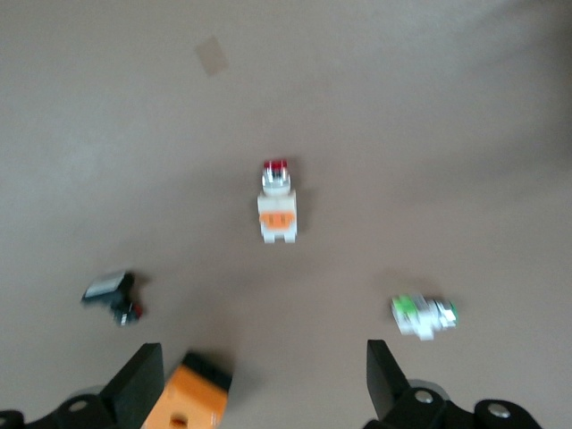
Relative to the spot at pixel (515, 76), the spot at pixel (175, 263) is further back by 3.4 inches.
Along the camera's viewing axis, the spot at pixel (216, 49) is 12.8 inches out.
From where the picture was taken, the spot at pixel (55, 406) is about 19.3 inches away.
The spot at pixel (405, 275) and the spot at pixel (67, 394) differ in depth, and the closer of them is the spot at pixel (405, 275).
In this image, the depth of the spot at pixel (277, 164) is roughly 13.4 inches.
